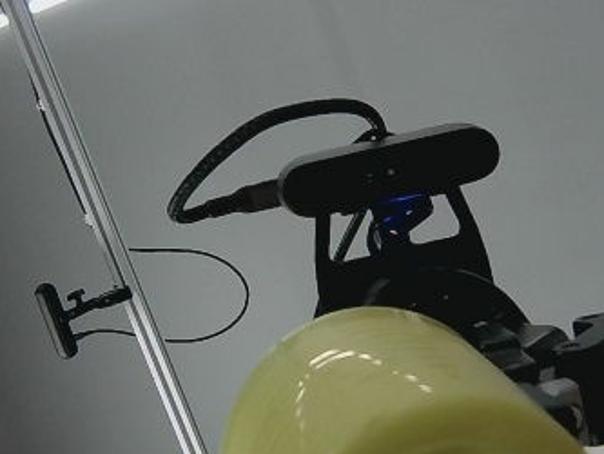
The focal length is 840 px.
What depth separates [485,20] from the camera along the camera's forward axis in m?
2.384

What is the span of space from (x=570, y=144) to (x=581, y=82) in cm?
17.7

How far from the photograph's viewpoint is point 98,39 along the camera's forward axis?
253.3cm

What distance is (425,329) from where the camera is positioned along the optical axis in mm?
191

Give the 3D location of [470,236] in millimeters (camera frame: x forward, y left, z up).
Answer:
(340, -69, -4)

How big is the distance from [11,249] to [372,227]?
97.11 inches

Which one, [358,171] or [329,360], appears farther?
[358,171]

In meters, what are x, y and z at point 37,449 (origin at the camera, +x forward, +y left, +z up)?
(2.726, 0.844, -0.710)

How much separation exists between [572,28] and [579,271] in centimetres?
70.3

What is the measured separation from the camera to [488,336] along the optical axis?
0.895ft

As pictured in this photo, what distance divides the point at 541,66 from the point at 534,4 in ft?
0.569

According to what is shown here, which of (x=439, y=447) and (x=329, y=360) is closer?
(x=439, y=447)

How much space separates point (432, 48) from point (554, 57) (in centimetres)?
34.6

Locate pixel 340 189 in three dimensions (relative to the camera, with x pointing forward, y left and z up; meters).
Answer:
(0.322, -0.015, 0.014)

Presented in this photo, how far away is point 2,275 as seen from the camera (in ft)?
8.667

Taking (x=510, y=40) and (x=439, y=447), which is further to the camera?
(x=510, y=40)

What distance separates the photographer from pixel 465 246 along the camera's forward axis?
343 millimetres

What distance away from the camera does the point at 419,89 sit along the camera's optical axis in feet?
7.983

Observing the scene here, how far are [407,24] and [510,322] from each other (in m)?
2.200

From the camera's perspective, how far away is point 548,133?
2412 mm

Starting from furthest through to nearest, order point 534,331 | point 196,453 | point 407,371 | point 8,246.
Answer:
point 8,246
point 196,453
point 534,331
point 407,371

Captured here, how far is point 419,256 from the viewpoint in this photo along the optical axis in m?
0.339

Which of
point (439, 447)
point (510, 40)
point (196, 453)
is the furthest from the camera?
point (510, 40)
